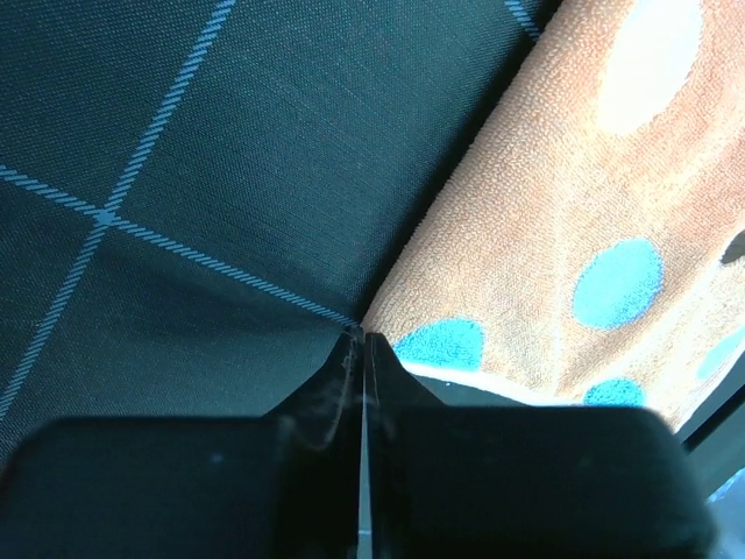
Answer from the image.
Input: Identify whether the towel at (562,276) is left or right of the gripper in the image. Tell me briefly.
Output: Right, no doubt.
